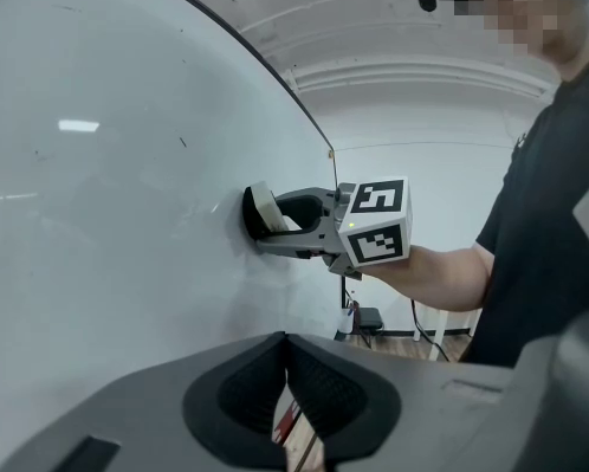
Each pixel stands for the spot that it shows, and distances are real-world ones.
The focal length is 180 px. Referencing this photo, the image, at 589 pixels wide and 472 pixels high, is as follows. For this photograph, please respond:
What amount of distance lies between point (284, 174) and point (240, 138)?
0.452ft

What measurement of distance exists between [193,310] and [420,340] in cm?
235.4

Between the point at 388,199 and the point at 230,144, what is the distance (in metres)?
0.210

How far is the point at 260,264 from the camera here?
280 mm

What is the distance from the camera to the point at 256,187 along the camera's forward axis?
0.231m

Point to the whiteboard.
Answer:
[40,240]

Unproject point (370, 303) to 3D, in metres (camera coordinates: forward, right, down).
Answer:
(1.861, 0.865, 0.746)

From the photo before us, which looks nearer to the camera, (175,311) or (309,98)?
(175,311)

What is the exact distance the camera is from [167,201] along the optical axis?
0.145 m

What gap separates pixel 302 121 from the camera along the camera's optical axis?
48.8 centimetres

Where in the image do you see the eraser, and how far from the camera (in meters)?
[267,209], 0.231 meters

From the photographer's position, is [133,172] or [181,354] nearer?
[133,172]

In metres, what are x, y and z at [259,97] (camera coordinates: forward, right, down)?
(0.292, -0.062, -0.266)

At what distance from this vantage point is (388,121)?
1.722m

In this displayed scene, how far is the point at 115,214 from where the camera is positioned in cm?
10.1

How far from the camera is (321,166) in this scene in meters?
0.641

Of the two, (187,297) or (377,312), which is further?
(377,312)

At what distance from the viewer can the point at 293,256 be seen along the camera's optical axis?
0.237 meters

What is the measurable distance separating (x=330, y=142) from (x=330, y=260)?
209.7 cm
